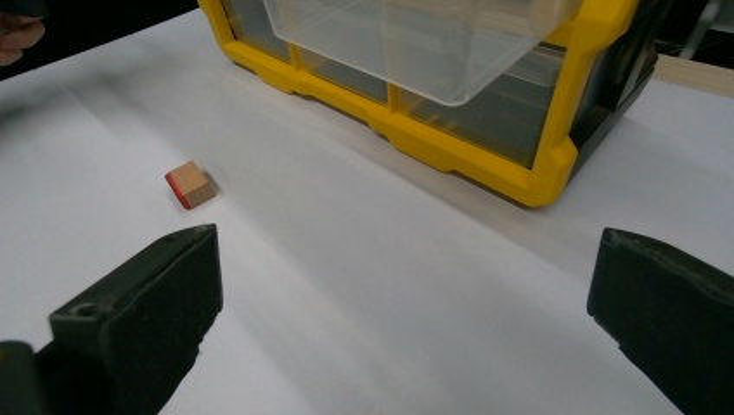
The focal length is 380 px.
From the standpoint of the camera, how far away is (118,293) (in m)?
0.059

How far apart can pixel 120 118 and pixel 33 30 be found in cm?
10.0

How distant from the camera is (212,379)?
0.199 meters

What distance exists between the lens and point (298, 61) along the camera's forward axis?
35.4 cm

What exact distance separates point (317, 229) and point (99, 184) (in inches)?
7.95

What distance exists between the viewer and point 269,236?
0.856 ft

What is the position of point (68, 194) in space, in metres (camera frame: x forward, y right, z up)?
(0.310, -0.247, 0.011)

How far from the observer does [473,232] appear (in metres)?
0.246

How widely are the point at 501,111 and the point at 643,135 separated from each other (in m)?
0.145

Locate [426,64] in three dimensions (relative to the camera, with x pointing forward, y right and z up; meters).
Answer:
(0.133, 0.021, 0.050)

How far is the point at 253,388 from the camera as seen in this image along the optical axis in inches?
7.63

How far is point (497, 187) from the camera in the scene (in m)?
0.251

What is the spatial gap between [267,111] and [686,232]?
1.116 ft

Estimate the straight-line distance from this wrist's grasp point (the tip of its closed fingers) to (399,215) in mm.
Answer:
150

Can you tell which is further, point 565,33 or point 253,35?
point 253,35

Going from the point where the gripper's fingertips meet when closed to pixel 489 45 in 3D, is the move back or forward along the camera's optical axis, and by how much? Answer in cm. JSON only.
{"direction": "forward", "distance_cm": 2.0}

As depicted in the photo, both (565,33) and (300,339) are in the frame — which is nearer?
(565,33)

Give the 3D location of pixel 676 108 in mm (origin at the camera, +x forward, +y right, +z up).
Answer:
(310, 257, 82)

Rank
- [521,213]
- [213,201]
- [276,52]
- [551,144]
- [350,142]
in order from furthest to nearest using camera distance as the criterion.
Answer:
1. [276,52]
2. [350,142]
3. [213,201]
4. [521,213]
5. [551,144]

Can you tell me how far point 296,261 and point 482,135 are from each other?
0.489 feet

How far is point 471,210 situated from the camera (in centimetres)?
25.8

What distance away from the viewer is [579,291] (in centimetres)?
21.2

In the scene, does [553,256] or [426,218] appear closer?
[553,256]

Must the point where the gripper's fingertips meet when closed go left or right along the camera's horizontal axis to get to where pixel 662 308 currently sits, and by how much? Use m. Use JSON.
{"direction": "right", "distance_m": 0.046}

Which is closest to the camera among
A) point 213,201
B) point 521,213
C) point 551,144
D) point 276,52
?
point 551,144

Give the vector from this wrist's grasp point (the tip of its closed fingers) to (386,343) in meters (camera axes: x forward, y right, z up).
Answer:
(0.091, 0.002, -0.067)
